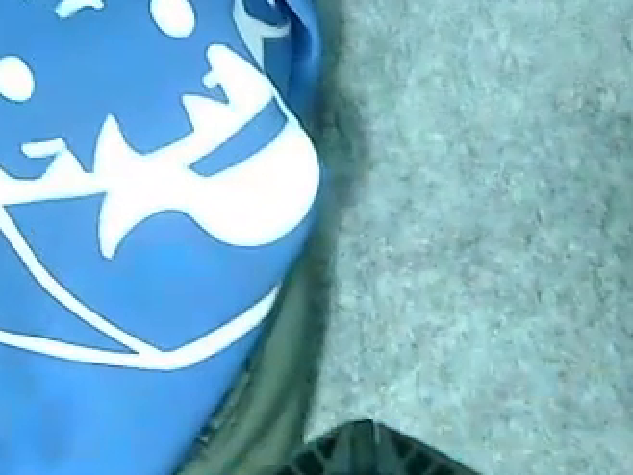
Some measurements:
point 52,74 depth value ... 0.24 m.
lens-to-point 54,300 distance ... 0.24 m.
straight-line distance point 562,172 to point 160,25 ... 0.12 m.
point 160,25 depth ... 0.24 m.
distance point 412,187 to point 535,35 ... 0.06 m.
